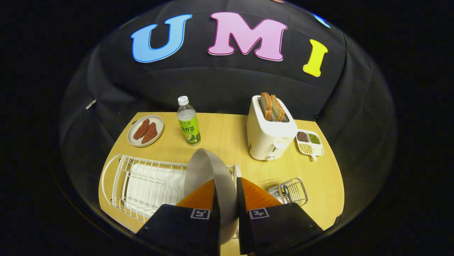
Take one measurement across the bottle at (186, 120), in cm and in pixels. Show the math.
Actual size ≈ 5.7 cm
Opposite edges: (179, 123), (197, 117)
Apparent size = √((197 - 179)² + (123 - 117)²) = 19 px
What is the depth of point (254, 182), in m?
0.330
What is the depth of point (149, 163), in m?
0.329
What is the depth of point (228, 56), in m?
0.388
